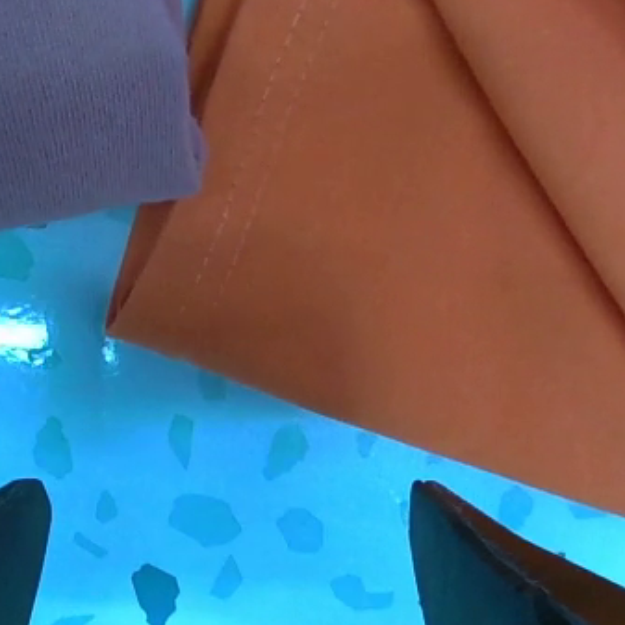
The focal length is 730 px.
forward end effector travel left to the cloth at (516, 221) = 5.9 centimetres
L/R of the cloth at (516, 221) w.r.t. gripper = right
